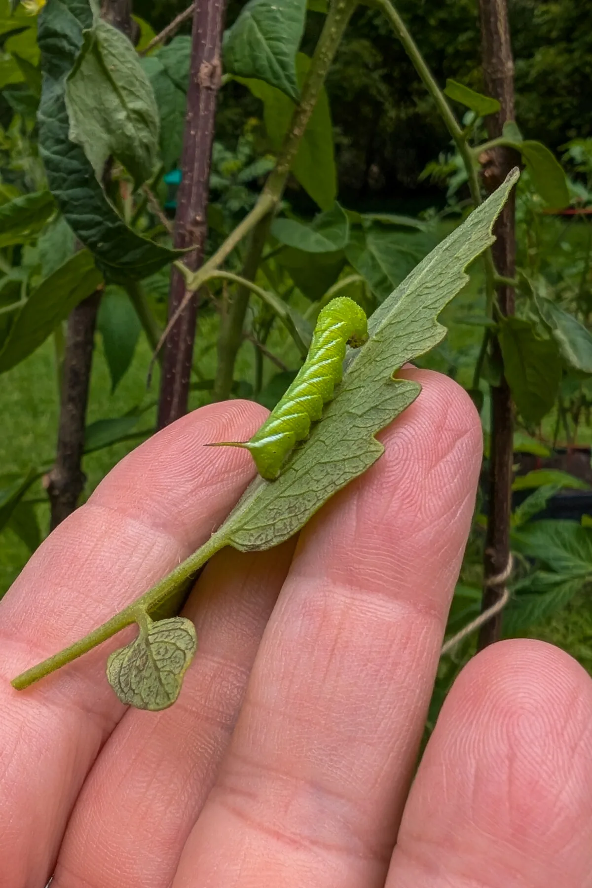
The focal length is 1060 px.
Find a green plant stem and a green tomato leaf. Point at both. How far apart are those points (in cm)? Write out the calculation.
Green plant stem: at (124, 615), depth ≈ 14.8 cm
Green tomato leaf: at (365, 390), depth ≈ 15.6 cm
Gap across the image ≈ 4.7 cm
Depth gap = 15.6 - 14.8 = 0.8 cm
Straight-line distance = √(gap across the image² + depth gap²) = √(4.7² + 0.8²) = 4.8 cm
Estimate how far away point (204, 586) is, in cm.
17.5
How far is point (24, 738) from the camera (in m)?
0.159
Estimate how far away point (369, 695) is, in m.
0.152
